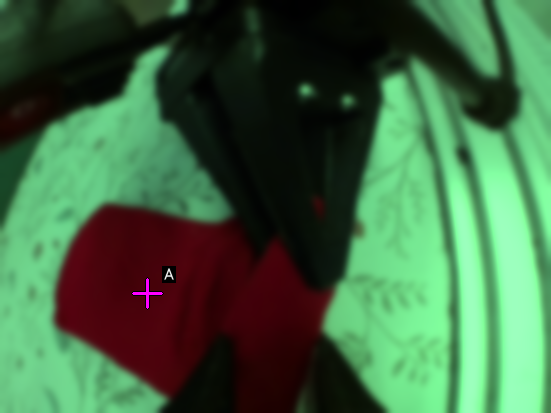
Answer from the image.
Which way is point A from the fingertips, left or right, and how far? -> Roughly 6.3 centimeters left for point A.
